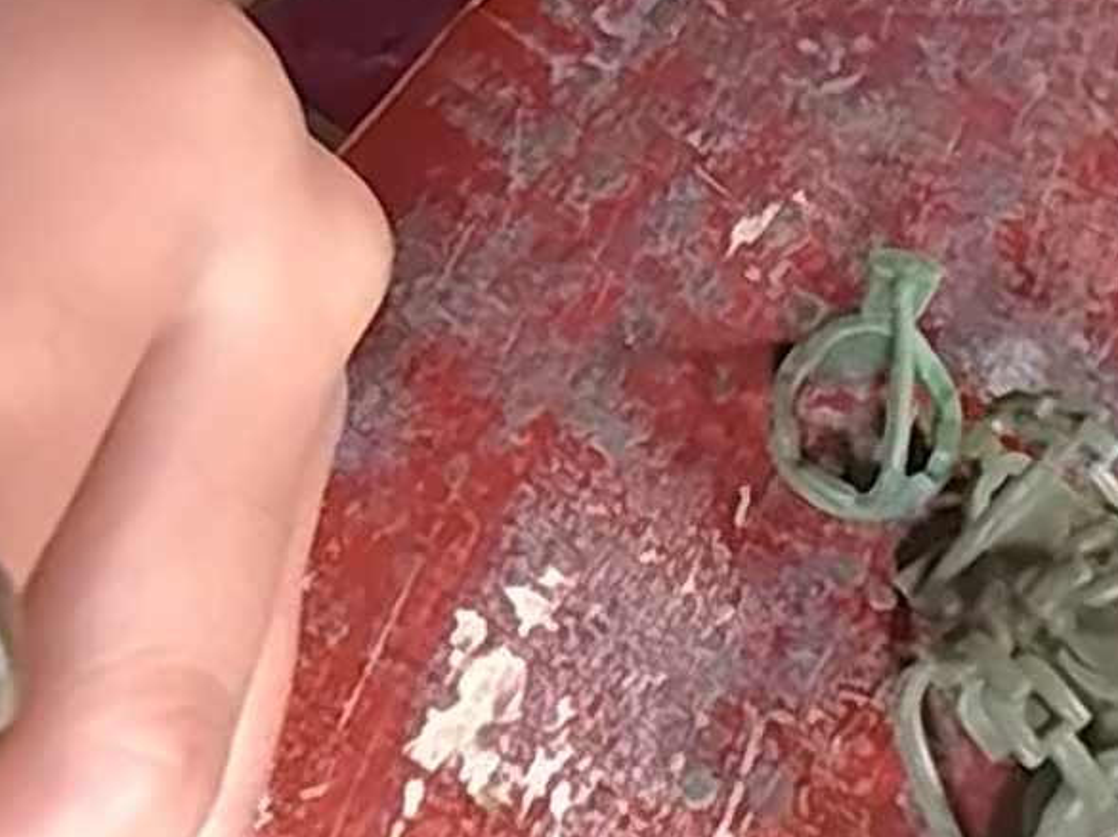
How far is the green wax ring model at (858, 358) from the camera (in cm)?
17.9
